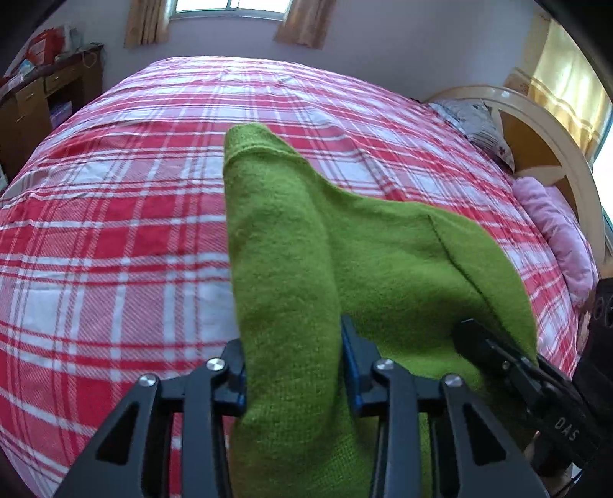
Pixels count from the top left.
Depth difference? point (145, 95) vs. the green sweater at (345, 249). No need to be exact. Tell me briefly. Answer: Around 19 cm deeper.
Could you estimate how far point (453, 178) is from the camera? No need to be exact. Tell me briefly. Answer: Roughly 42 cm from the viewpoint.
Give me the range from the camera to point (415, 165). No need to be exact. Tell me briefly. Answer: Maybe 38 cm.
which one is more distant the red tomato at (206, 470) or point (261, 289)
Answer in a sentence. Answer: There isn't a red tomato in this view.
